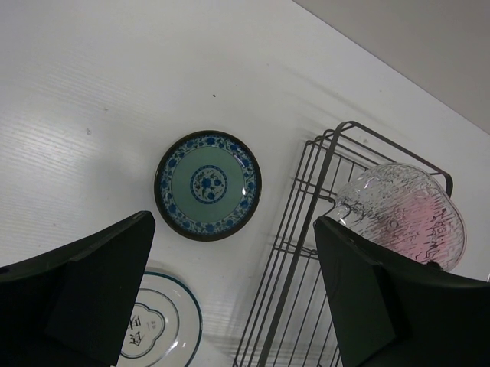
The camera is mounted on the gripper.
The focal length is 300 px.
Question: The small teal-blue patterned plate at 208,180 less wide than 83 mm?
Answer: No

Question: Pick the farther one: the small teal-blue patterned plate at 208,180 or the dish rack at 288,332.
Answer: dish rack

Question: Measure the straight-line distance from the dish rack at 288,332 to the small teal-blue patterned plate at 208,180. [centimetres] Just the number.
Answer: 29.4

